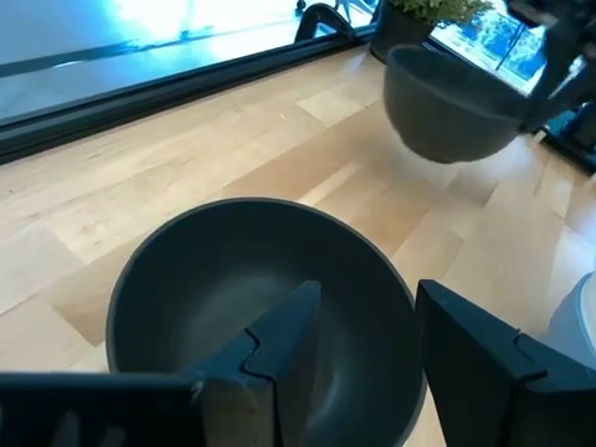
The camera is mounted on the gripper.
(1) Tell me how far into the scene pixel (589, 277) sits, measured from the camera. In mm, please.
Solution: Its depth is about 288 millimetres.
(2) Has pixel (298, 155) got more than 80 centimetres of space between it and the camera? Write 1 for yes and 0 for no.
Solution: 0
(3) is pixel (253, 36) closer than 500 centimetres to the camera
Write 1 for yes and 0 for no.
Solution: 1
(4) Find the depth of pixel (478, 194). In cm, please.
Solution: Maybe 46.4 centimetres.
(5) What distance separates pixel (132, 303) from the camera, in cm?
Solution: Looks like 18.5 centimetres.
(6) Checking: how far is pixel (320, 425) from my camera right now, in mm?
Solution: Somewhere near 220 millimetres.
